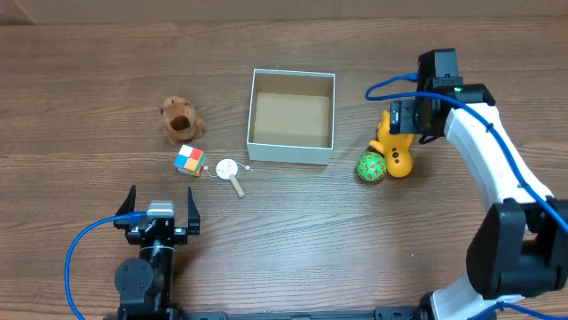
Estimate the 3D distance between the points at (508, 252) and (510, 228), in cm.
3.0
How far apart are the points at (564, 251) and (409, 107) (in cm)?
39.4
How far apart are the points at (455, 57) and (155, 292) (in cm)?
60.1
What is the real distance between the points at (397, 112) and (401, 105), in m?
0.024
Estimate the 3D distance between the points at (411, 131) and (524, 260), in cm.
35.9
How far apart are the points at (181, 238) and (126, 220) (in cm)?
9.8
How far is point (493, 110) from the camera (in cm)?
56.3
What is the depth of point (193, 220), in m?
0.711
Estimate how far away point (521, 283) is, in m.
0.461
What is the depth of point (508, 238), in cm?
44.1
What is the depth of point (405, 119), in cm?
77.9
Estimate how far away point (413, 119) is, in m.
0.776
